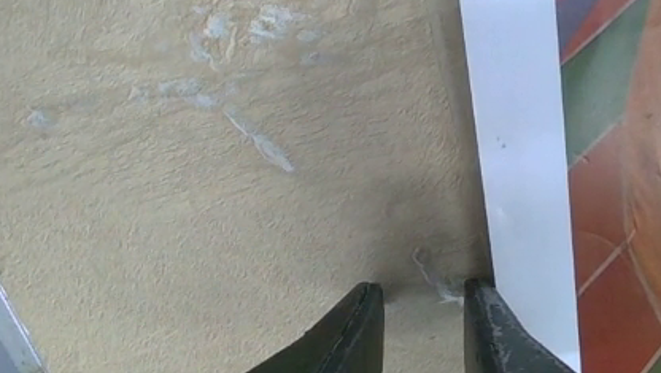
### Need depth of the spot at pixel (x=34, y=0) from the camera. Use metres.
It's 0.142 m away.

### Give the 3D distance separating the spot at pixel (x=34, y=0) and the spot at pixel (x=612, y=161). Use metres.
It's about 0.115 m.

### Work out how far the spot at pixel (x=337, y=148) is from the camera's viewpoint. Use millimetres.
140 mm or so.

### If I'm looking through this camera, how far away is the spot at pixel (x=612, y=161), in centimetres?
Estimated at 12.5 cm.

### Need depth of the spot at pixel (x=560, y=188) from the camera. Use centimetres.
The depth is 13.0 cm.

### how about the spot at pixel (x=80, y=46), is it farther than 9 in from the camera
No.

